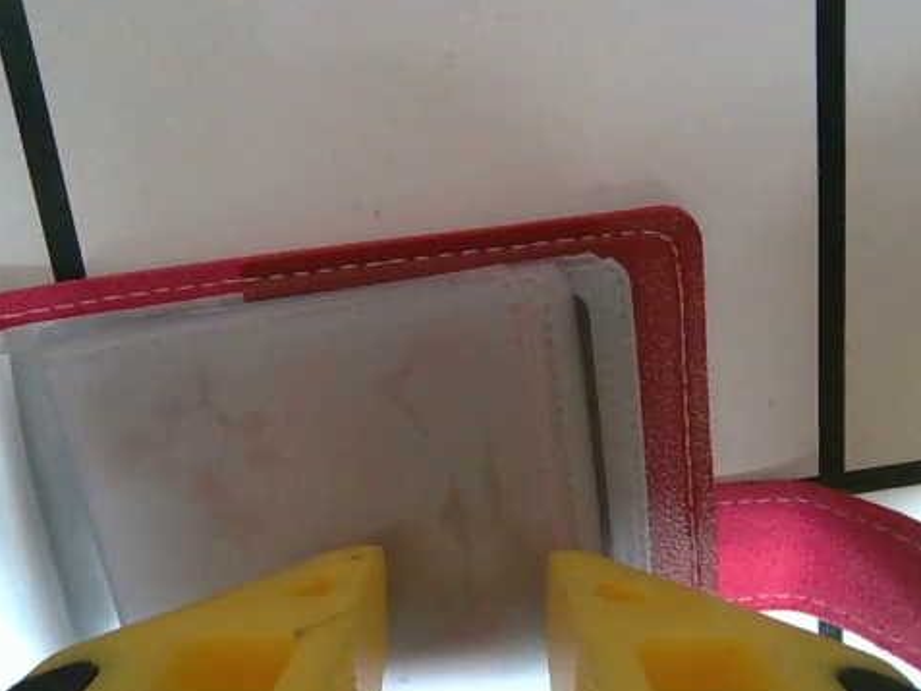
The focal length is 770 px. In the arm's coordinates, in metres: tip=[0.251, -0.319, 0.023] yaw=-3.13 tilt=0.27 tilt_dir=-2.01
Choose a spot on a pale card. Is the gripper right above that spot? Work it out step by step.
Pale card: at (307, 441)
Where the gripper would land: (465, 579)
Gap right in the picture: about -0.019 m
Gap up in the picture: about 0.018 m
Picture right, in the arm's axes = (cos(yaw), sin(yaw)) = (cos(-3.13), sin(-3.13)) = (-1.000, -0.012)
Picture up, in the arm's axes = (-sin(yaw), cos(yaw)) = (0.012, -1.000)
Move = gap right * picture right + gap up * picture up = -0.019 * (-1.000, -0.012) + 0.018 * (0.012, -1.000) = (0.019, -0.018) m
Target = tip + move = (0.251, -0.319) + (0.019, -0.018) = (0.270, -0.337) m
Distance to move = sqrt(0.019^2 + (-0.018)^2) = 0.026 m
Lined up (within 0.02 m)? 0.026 >= 0.02, so no
